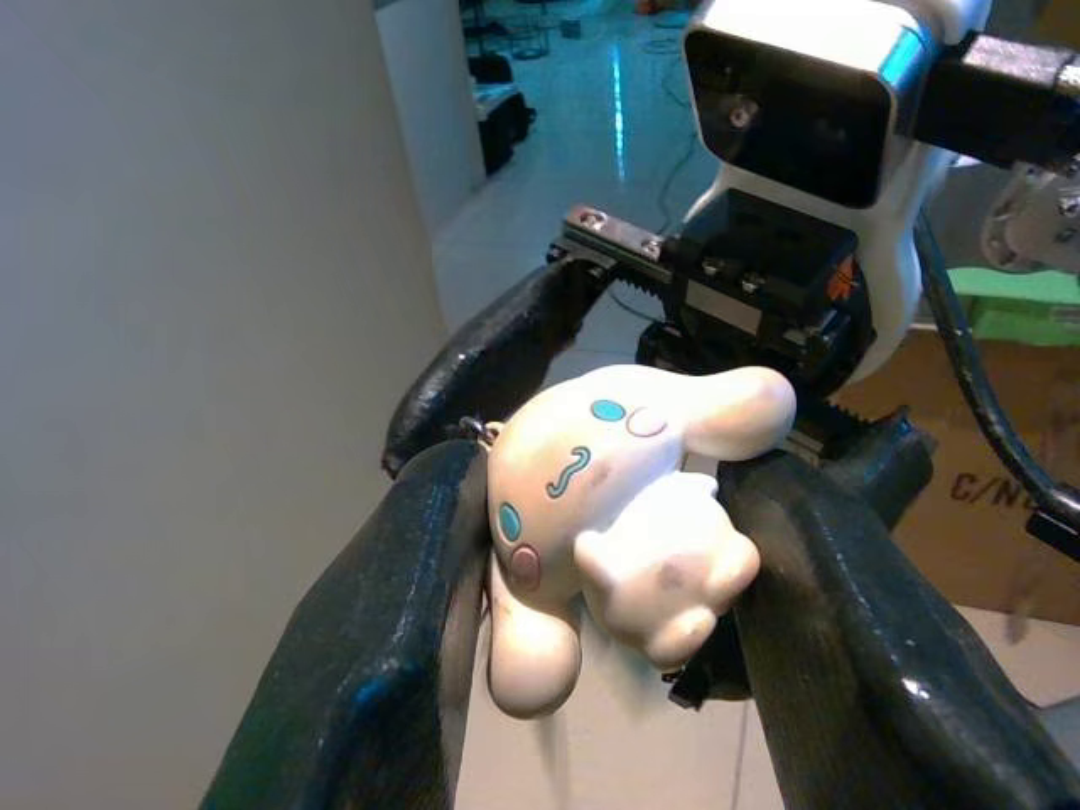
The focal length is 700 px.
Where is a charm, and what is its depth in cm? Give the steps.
Position in the image: (598, 515)
Endpoints: (641, 367), (641, 652)
Size in the image = 652 - 367 = 285 px
True size ≈ 3.6 cm
Distance = focal length * true size / size in the image = 700 * 3.6 / 285 = 8.8 cm
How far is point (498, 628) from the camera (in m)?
0.089
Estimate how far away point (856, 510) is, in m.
0.075
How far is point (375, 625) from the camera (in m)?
0.062
